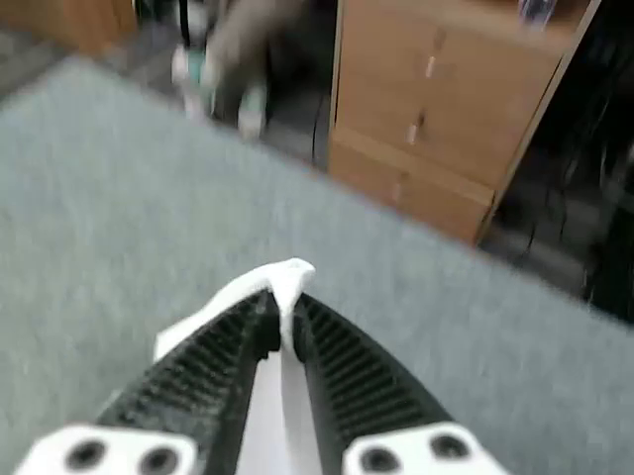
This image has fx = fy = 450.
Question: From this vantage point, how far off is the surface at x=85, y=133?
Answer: 59.6 cm.

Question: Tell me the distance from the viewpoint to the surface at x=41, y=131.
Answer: 60.2 cm.

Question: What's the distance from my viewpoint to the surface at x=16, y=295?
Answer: 44.2 cm.

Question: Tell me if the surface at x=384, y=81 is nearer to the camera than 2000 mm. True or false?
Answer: True.

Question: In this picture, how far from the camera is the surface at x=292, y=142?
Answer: 160.7 cm.

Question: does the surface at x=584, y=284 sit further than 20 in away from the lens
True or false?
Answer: True.

